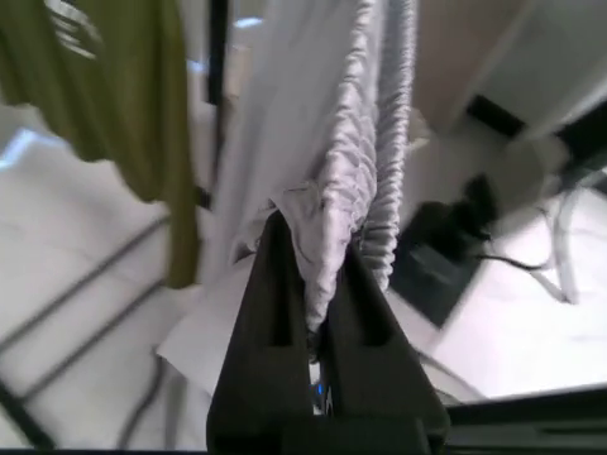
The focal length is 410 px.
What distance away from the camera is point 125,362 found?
0.984 meters

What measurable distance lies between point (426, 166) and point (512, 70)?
491mm

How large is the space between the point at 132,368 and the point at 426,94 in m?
1.379

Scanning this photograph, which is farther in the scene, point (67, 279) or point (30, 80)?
point (67, 279)

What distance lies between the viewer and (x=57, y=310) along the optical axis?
3.292 feet

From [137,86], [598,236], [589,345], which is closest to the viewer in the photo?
[137,86]

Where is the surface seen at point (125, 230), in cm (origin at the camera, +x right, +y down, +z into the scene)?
(-52.0, 0.9, 116.2)

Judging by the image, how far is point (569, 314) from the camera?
1373 mm

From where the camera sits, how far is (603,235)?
1.573 m

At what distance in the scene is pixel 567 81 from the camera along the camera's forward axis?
1.522 metres

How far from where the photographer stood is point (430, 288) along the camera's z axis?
72.3 cm

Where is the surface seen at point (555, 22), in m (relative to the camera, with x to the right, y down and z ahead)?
(0.827, -0.678, 1.429)

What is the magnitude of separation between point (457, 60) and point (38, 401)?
1.616 metres

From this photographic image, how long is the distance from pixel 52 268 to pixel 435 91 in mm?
1422

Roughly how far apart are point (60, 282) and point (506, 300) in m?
1.311

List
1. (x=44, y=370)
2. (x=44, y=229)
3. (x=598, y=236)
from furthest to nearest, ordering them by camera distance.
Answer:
(x=598, y=236) → (x=44, y=229) → (x=44, y=370)

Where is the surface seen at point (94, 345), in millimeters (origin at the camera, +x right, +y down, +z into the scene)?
(-525, 297, 984)

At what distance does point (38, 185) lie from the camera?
117.3cm

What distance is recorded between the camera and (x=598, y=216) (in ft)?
5.294

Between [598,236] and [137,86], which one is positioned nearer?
[137,86]

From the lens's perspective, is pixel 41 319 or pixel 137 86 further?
pixel 41 319

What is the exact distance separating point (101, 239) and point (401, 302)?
0.859 m

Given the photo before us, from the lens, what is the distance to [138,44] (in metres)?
0.486
